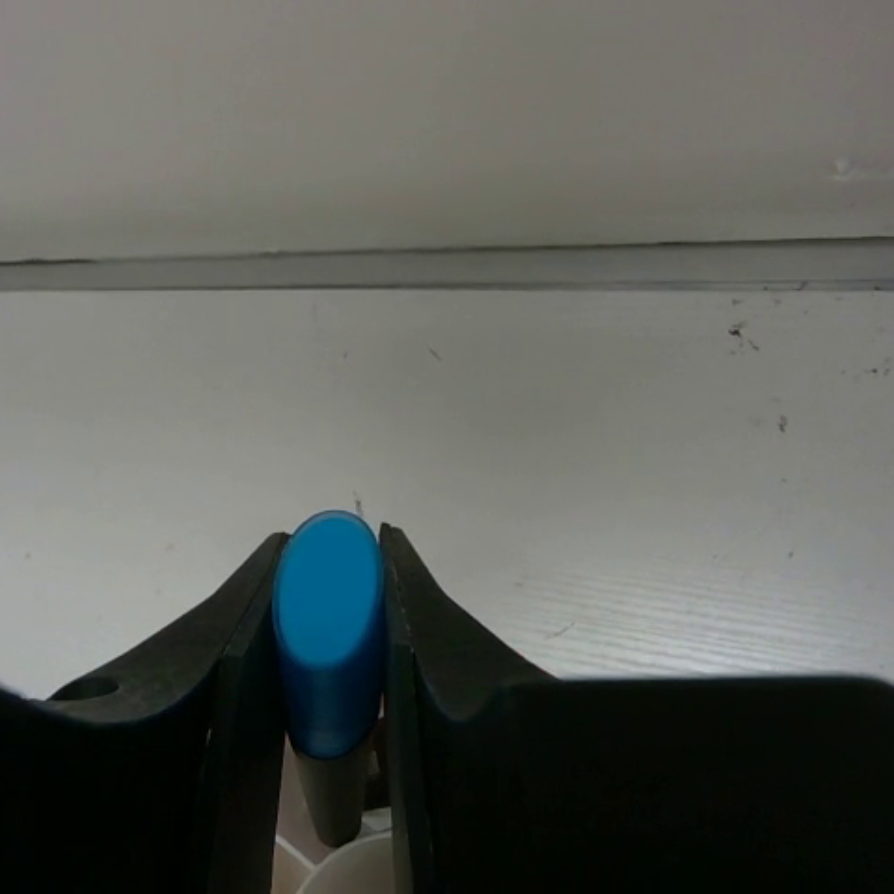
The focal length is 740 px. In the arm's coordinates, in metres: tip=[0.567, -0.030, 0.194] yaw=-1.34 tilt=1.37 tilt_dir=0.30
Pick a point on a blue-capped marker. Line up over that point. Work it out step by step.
Blue-capped marker: pixel (330, 634)
Spot straight below the gripper: (476, 684)
Offset right in the picture ≈ 0.011 m (measured in the arm's xy plane; from this camera angle, the point appears left of the landing spot)
Offset up in the picture ≈ -0.027 m (measured in the arm's xy plane; from this camera angle, the point appears above the landing spot)
Picture right, in the arm's axes = (cos(yaw), sin(yaw)) = (cos(-1.34), sin(-1.34)) = (0.229, -0.973)
Picture up, in the arm's axes = (-sin(yaw), cos(yaw)) = (0.973, 0.229)
Move = offset right · picture right + offset up · picture up = 0.011 · (0.229, -0.973) + (-0.027) · (0.973, 0.229) = (-0.024, -0.017) m
Goal = tip + move = (0.567, -0.030) + (-0.024, -0.017) = (0.543, -0.047) m
Distance to move = √((-0.024)² + (-0.017)²) = 0.029 m
Lined up already (within 0.02 m)? 0.029 ≥ 0.02, so no
